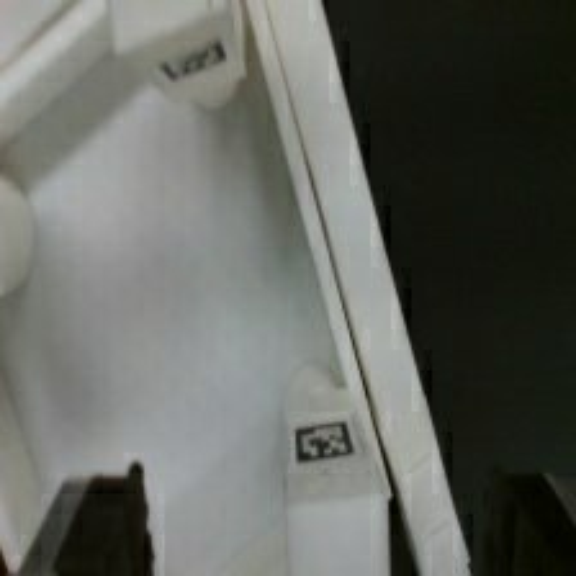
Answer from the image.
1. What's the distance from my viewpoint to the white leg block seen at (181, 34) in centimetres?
approximately 11.0 cm
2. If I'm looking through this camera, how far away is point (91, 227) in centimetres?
approximately 20.1 cm
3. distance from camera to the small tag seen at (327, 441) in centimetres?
approximately 15.2 cm
